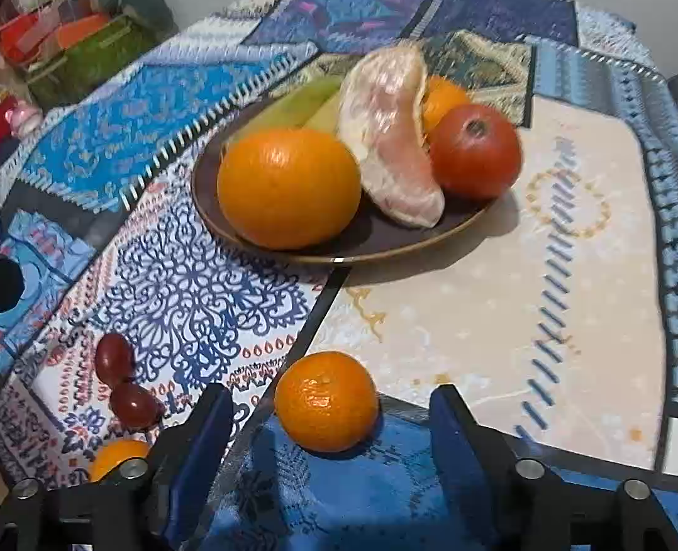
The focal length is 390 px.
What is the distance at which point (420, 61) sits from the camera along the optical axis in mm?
189

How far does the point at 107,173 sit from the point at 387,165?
0.25m

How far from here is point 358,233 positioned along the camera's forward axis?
0.19m

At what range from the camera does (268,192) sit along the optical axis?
156 mm

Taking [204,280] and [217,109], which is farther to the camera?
[217,109]

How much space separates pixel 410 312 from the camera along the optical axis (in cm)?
17.2

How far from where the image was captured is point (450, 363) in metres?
0.16

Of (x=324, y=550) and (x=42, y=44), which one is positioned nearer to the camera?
(x=324, y=550)

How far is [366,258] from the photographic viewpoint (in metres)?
0.17

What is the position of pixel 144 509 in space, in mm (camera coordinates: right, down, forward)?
(-39, 47, 61)

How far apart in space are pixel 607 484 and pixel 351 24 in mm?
533

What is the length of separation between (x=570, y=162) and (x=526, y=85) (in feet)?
0.43

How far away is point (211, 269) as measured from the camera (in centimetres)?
20.6

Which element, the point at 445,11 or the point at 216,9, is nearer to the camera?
the point at 445,11

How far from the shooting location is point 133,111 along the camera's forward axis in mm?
339

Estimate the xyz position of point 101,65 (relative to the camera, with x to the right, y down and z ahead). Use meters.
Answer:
(-0.886, -0.816, 1.116)

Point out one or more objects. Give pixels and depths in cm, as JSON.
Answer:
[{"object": "small mandarin", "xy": [326, 400], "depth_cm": 12.6}]

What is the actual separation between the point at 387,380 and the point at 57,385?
17.3 centimetres
